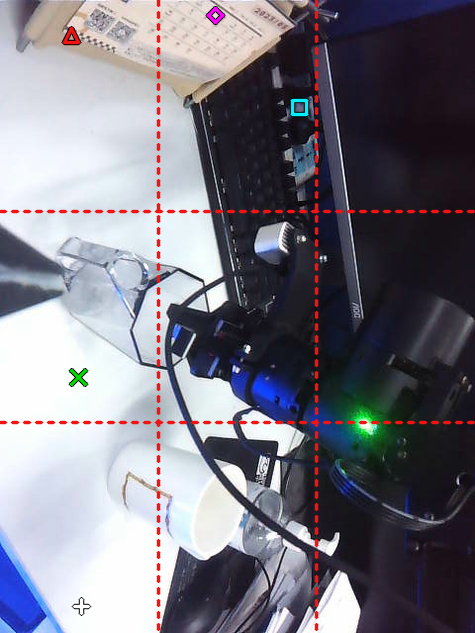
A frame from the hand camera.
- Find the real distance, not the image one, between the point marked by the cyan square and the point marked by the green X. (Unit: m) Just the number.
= 0.445
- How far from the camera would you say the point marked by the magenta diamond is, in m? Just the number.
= 0.361
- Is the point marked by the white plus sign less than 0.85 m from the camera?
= yes
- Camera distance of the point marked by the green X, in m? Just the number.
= 0.417
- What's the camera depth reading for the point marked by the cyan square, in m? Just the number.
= 0.597
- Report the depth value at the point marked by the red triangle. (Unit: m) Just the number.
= 0.342
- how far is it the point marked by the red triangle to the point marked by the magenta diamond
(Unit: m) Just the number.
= 0.113
